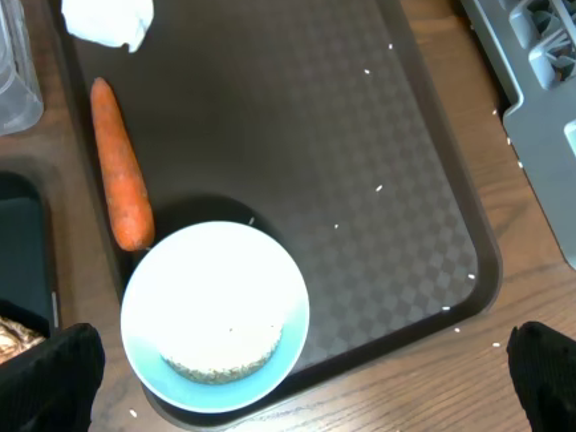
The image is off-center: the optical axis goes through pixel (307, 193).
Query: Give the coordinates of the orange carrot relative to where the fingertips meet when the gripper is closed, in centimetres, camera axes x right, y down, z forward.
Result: (-13.1, -4.1, 20.9)
